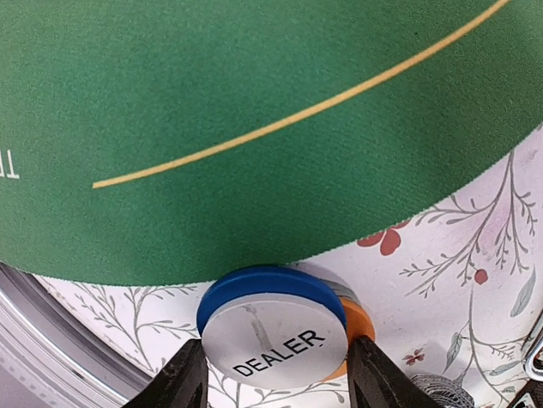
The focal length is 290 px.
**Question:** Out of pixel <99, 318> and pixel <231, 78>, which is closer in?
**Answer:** Pixel <231, 78>.

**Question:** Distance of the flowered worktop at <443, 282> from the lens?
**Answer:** 8 centimeters.

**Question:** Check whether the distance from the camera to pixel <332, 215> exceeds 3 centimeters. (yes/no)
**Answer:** Yes.

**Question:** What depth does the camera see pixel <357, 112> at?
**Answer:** 6 centimeters.

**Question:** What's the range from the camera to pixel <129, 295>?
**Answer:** 9 centimeters.

